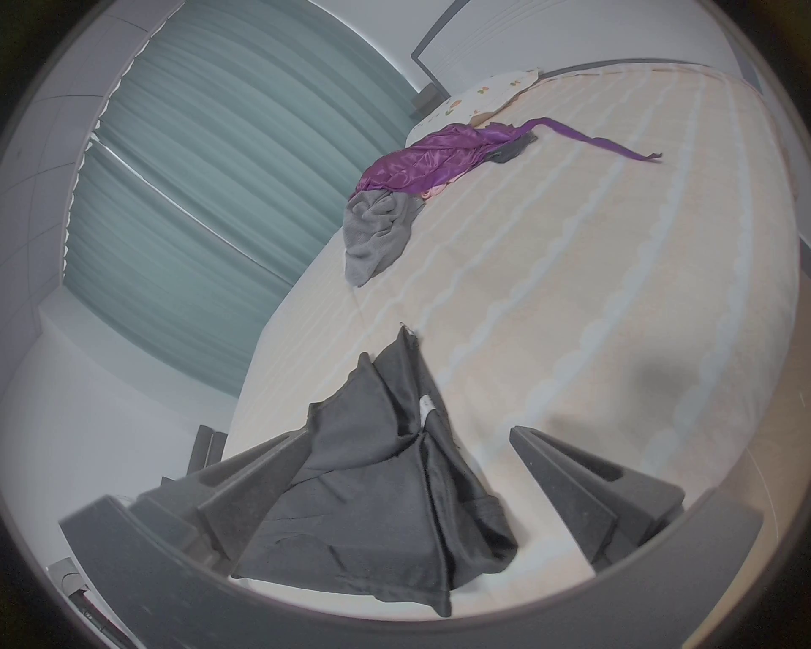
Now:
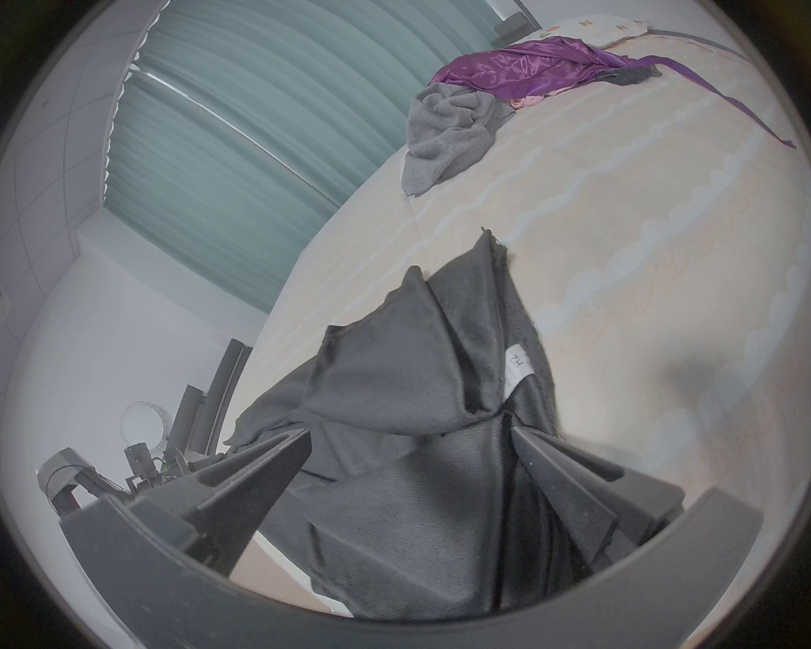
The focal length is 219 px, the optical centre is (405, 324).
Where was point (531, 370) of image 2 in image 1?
[433, 407]
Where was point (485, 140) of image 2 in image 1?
[403, 238]
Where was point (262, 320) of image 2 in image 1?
[231, 403]
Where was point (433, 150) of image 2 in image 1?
[365, 252]
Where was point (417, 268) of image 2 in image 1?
[366, 353]
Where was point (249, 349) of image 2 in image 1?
[220, 433]
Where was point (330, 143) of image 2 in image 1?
[276, 224]
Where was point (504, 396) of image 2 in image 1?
[422, 425]
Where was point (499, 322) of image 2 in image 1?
[414, 384]
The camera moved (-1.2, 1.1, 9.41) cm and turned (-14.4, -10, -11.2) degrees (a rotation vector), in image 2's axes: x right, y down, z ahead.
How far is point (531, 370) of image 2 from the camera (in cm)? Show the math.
Same point in image 1: (433, 407)
Lens distortion: too large to triangulate
Estimated depth: about 8.7 cm
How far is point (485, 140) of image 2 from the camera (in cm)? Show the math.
Same point in image 1: (403, 238)
Lens distortion: too large to triangulate
Estimated depth: about 23.5 cm
